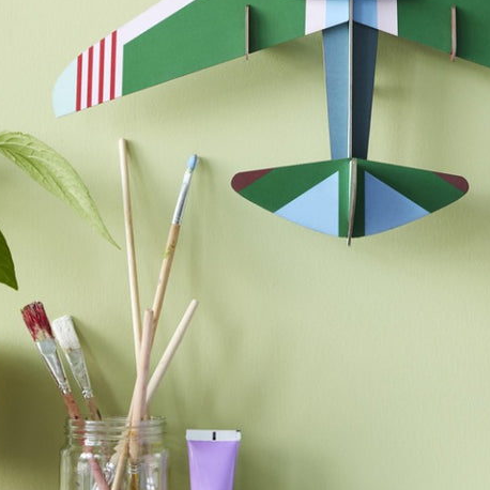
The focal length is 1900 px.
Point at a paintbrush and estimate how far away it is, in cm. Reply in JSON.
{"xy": [129, 243], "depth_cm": 148.7}
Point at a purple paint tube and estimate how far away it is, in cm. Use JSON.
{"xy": [212, 479], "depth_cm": 145.0}
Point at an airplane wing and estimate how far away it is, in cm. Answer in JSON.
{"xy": [480, 13], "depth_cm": 148.5}
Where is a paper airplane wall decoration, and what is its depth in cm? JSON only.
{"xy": [352, 5], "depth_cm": 147.4}
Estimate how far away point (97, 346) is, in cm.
150.4
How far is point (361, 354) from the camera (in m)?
1.505
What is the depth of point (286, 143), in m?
1.518
